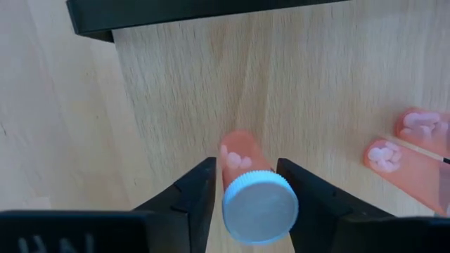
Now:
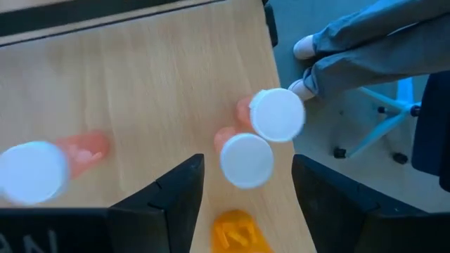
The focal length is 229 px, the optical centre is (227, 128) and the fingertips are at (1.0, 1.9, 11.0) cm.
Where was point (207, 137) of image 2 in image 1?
[359, 150]
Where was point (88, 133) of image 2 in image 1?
[237, 133]
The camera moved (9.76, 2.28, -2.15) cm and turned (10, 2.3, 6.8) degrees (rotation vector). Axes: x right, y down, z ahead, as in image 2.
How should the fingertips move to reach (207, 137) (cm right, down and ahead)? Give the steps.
In image 1: (359, 150)
Lens distortion: small
Corrected for the turn = (359, 150) rotated by (-10, -2.3, -6.8) degrees = (354, 175)
Disparity in x = 354 − 207 = 147 px
Pixels from centre = 354 − 227 = 127 px
Depth = (focal length × move right − pixels from centre × move ahead) / disparity = (229 × 9.76 − 127 × (-2.15)) / 147 = (2235.04 − (-273.05)) / 147 = 2508.09 / 147 = 17.1 cm
Right of the camera = (x − centre x) × depth / focal length = (207 − 227) × 17.1 / 229 = -1.5 cm
Down from the camera = (y − centre y) × depth / focal length = (137 − 128) × 17.1 / 229 = 0.7 cm
Offset = (right, down, depth) − fingertips = (-1.5, 0.7, 17.1) − (1.0, 1.9, 11.0) = (-2.5, -1.2, 6.1) cm
If I closed now, would that point be between the fingertips? no
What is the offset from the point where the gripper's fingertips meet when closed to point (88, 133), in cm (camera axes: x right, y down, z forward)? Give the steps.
In image 1: (237, 133)
Lens distortion: small
Corrected for the turn = (237, 133) rotated by (-10, -2.3, -6.8) degrees = (231, 173)
Disparity in x = 231 − 88 = 143 px
Pixels from centre = 231 − 227 = 4 px
Depth = (focal length × move right − pixels from centre × move ahead) / disparity = (229 × 9.76 − 4 × (-2.15)) / 143 = (2235.04 − (-8.6)) / 143 = 2243.64 / 143 = 15.7 cm
Right of the camera = (x − centre x) × depth / focal length = (88 − 227) × 15.7 / 229 = -9.5 cm
Down from the camera = (y − centre y) × depth / focal length = (133 − 128) × 15.7 / 229 = 0.3 cm
Offset = (right, down, depth) − fingertips = (-9.5, 0.3, 15.7) − (1.0, 1.9, 11.0) = (-10.5, -1.6, 4.7) cm
If I closed now, would that point be between the fingertips? no
